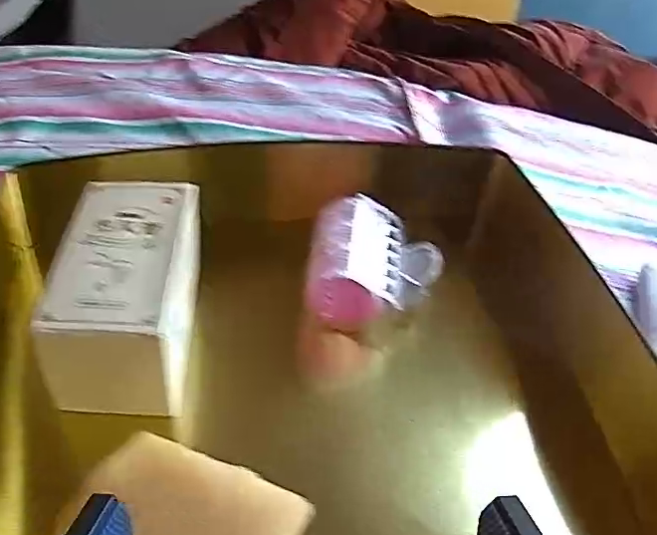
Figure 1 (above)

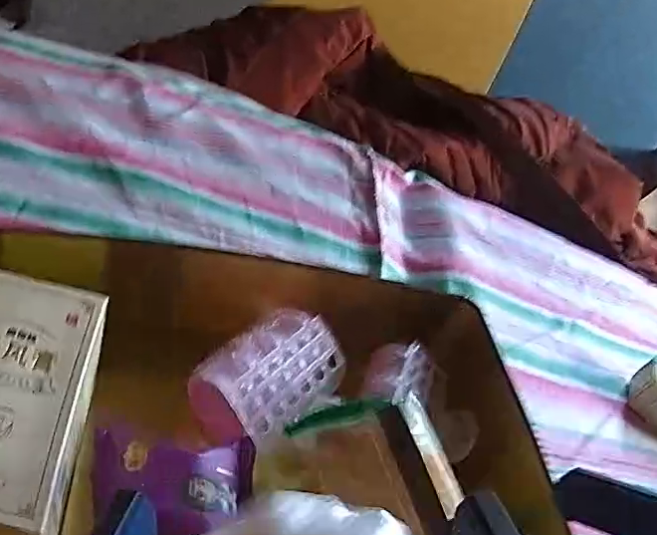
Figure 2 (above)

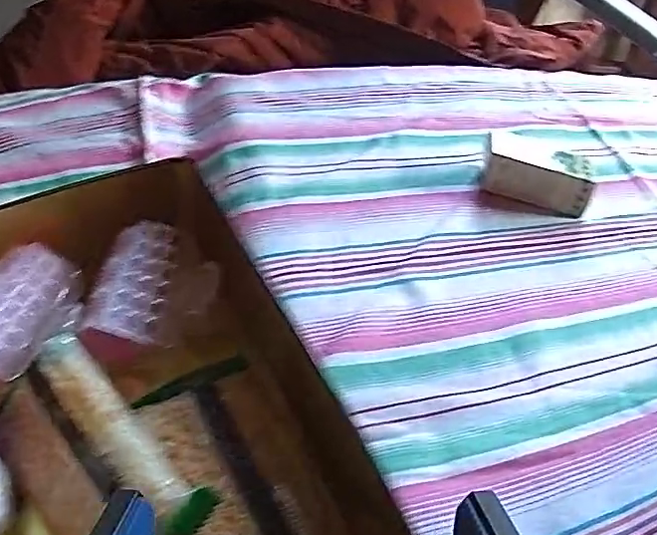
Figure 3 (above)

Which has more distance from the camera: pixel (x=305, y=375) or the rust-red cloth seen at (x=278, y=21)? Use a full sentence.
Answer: Between the rust-red cloth seen at (x=278, y=21) and pixel (x=305, y=375), the one lying at greater depth is the rust-red cloth seen at (x=278, y=21).
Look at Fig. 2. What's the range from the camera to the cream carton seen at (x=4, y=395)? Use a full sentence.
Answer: The photo places the cream carton seen at (x=4, y=395) at a depth of 171 millimetres.
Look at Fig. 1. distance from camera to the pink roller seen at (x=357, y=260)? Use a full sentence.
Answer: The camera sees the pink roller seen at (x=357, y=260) at a depth of 277 millimetres.
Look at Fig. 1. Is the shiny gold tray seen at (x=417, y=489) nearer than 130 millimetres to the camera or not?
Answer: no
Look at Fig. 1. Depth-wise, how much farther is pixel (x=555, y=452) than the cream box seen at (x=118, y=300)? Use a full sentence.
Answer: The range offset of pixel (x=555, y=452) beyond the cream box seen at (x=118, y=300) is 35 millimetres.
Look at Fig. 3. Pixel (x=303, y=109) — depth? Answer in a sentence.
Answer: The distance from the camera to pixel (x=303, y=109) comes out to 431 millimetres.
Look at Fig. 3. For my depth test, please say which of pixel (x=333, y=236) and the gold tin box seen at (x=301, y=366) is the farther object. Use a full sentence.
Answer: Between pixel (x=333, y=236) and the gold tin box seen at (x=301, y=366), the more distant from the lens is pixel (x=333, y=236).
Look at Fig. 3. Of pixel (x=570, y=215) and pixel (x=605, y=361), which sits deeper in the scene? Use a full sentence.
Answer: Depth comparison of pixel (x=570, y=215) and pixel (x=605, y=361): the farther is pixel (x=570, y=215).
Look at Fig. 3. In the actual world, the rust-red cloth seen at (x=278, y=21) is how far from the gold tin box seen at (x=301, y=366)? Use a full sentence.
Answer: The distance of the rust-red cloth seen at (x=278, y=21) from the gold tin box seen at (x=301, y=366) is about 440 millimetres.
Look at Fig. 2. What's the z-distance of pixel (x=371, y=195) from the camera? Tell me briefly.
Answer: The photo places pixel (x=371, y=195) at a depth of 427 millimetres.
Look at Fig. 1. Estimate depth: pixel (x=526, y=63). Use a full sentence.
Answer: Seen from the camera, pixel (x=526, y=63) lies at a depth of 613 millimetres.
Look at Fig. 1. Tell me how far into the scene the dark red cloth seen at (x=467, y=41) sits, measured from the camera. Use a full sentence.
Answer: The dark red cloth seen at (x=467, y=41) has a depth from the camera of 626 millimetres.
